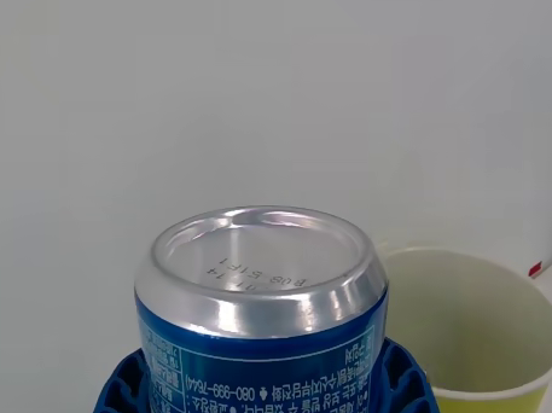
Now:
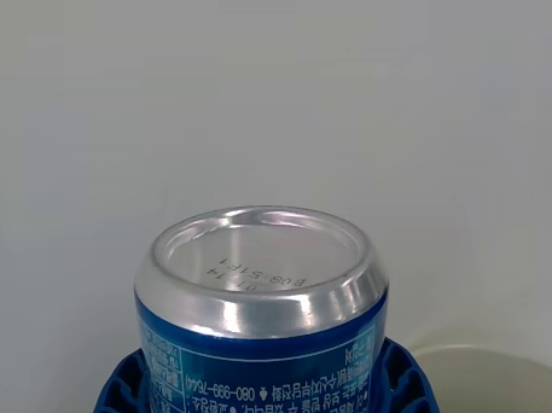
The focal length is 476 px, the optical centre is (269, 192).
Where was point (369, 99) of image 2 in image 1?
[336, 72]
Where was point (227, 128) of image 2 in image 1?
[251, 91]
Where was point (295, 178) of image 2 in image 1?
[292, 121]
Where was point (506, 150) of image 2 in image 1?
[440, 105]
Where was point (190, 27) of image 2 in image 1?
[228, 34]
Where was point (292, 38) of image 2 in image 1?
[286, 37]
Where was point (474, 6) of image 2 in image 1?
[405, 9]
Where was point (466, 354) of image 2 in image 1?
[424, 254]
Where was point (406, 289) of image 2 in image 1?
[373, 201]
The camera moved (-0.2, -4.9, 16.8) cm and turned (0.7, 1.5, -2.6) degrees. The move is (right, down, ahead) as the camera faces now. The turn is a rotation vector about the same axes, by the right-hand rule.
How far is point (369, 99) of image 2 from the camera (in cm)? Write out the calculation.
Match in image 1: (336, 72)
Lens distortion: small
Corrected for the turn = (336, 72) rotated by (-0.7, -1.5, 2.6) degrees = (328, 81)
Parallax in x = 328 - 369 = -41 px
Pixels from centre = 328 - 269 = 59 px
Depth = (focal length · move right - pixels from centre · move ahead) / parallax = (476 · (-0.2) - 59 · 16.8) / (-41) = (-95.2 - 991.2) / (-41) = -1086.4 / (-41) = 26.5 cm
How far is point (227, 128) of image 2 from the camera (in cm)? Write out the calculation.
Match in image 1: (251, 91)
Lens distortion: small
Corrected for the turn = (251, 91) rotated by (-0.7, -1.5, 2.6) degrees = (243, 96)
Parallax in y = 96 - 128 = -32 px
Pixels from centre = 96 - 192 = -96 px
Depth = (focal length · move down - pixels from centre · move ahead) / parallax = (476 · (-4.9) - (-96) · 16.8) / (-32) = (-2332.4 - (-1612.8)) / (-32) = -719.6 / (-32) = 22.5 cm
